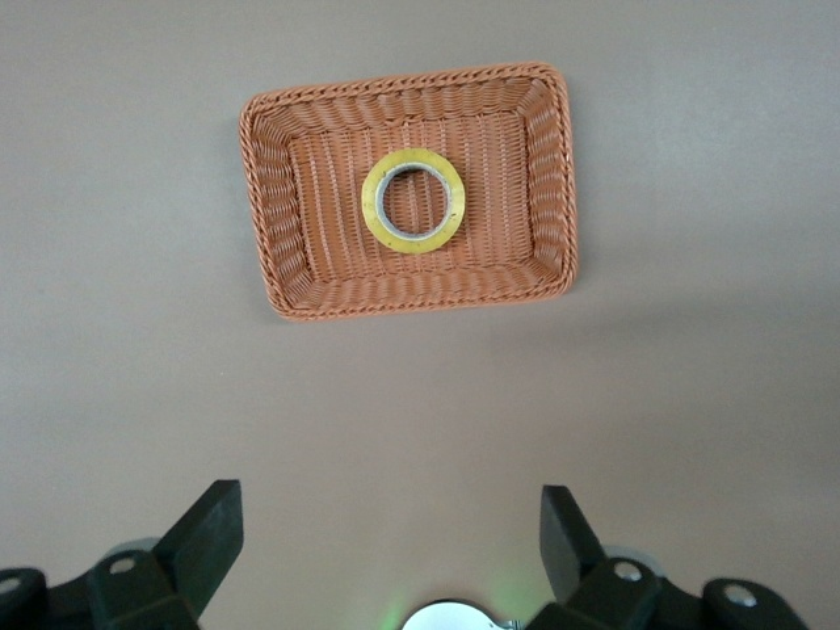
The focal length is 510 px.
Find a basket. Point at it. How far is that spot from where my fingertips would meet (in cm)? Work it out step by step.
Where the fingertips would meet: at (392, 513), depth: about 16.4 cm
Basket: at (494, 118), depth: about 57.4 cm
Ahead = object depth - fingertip depth = 57.4 - 16.4 = 41.0 cm
Right of the fingertips: about 8.9 cm
Down from the fingertips: about -29.1 cm
Total distance = sqrt(ahead^2 + right^2 + down^2) = sqrt(41.0^2 + 8.9^2 + (-29.1)^2) = 51.1 cm
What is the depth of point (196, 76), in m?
0.577
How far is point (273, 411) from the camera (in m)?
0.664
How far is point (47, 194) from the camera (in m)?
0.610
